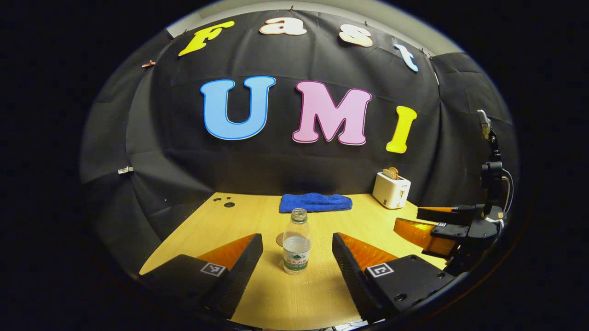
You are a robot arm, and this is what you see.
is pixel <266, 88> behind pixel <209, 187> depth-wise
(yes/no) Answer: no
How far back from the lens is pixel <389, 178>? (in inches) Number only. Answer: 25.7
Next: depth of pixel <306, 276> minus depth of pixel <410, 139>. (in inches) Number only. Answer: -14.2
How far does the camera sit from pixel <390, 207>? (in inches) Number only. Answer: 24.0
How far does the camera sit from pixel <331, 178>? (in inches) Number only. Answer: 28.1
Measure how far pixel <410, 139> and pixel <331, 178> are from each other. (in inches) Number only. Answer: 22.1
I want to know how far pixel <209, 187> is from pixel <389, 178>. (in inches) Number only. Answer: 37.5
